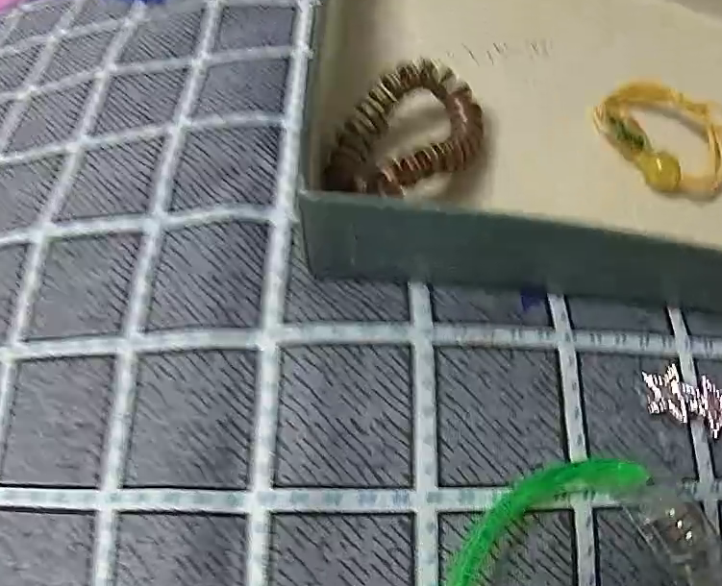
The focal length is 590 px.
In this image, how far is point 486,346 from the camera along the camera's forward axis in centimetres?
15.0

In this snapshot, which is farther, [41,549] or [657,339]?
[657,339]

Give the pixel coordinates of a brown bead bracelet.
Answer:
(406,133)

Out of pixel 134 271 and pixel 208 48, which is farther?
pixel 208 48

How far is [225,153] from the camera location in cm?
18.7

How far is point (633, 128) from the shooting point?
0.610 ft

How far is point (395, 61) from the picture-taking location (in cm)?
20.9

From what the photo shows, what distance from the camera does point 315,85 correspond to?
0.515 feet

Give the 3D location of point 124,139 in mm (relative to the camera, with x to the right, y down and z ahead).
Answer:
(-80, -57, 192)

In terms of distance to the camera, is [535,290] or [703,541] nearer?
[703,541]

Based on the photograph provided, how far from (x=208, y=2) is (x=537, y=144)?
0.525 feet

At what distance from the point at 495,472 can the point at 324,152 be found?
0.324 ft

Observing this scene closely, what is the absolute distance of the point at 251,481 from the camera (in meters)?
0.131

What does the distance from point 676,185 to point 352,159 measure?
0.108 metres

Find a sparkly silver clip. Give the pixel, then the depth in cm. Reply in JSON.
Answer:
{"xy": [713, 411], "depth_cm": 14.1}

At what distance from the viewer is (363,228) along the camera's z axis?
13.9cm

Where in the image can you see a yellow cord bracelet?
(665, 142)

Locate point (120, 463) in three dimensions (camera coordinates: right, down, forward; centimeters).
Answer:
(-5.9, 4.0, 13.2)

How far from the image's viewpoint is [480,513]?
12.8 centimetres

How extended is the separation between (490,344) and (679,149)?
116 millimetres

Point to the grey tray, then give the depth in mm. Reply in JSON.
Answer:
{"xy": [531, 253], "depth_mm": 142}
